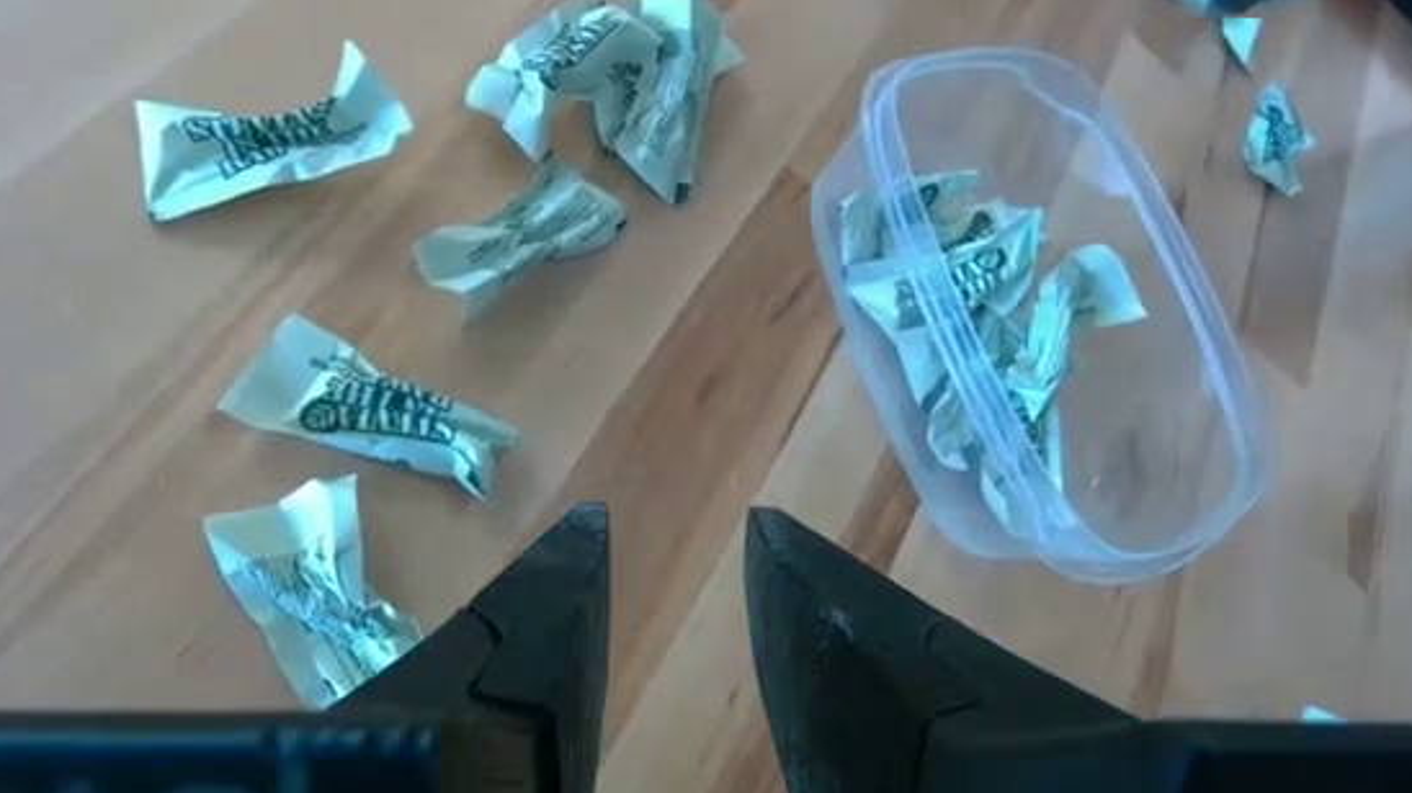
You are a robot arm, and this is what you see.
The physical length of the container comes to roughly 14.6 centimetres.
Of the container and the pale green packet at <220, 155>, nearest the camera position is the pale green packet.
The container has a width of 10.2 centimetres.
